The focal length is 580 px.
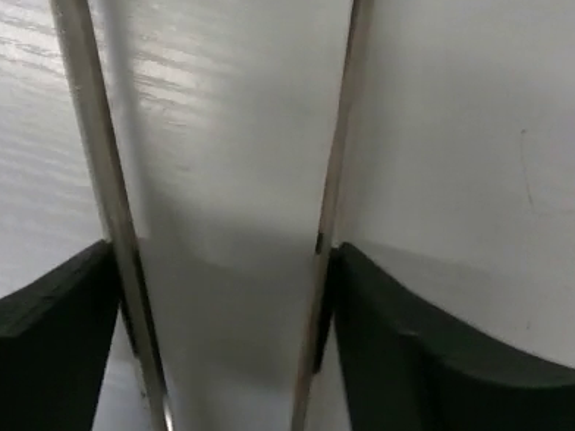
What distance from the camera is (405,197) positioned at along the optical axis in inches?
5.98

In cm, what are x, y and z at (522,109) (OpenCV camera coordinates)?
(6.0, -2.7, 14.9)

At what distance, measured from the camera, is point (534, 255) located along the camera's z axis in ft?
0.514

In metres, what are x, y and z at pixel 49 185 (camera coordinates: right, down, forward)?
(-0.063, -0.008, 0.147)

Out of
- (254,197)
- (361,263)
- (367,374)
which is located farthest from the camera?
(254,197)

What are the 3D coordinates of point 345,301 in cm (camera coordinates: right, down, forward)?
(1.2, 1.8, 12.8)

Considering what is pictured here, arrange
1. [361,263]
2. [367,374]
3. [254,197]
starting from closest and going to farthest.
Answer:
1. [367,374]
2. [361,263]
3. [254,197]

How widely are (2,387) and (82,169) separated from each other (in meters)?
0.079

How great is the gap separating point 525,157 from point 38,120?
0.126m

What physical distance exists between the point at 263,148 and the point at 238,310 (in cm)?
4.4

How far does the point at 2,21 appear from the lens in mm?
139

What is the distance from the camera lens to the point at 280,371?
0.521 feet

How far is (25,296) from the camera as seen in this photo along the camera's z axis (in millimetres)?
102

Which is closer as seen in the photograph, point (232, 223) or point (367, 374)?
point (367, 374)

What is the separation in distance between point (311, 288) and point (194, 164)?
0.147 ft

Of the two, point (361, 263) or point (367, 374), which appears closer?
point (367, 374)

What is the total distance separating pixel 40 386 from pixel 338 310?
0.227 ft

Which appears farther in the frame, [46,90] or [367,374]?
[46,90]

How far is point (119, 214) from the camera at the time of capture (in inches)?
5.85

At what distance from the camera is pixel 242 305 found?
0.155 metres

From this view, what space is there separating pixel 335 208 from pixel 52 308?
78 millimetres

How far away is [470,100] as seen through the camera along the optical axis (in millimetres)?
148

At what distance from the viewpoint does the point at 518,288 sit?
0.158 m
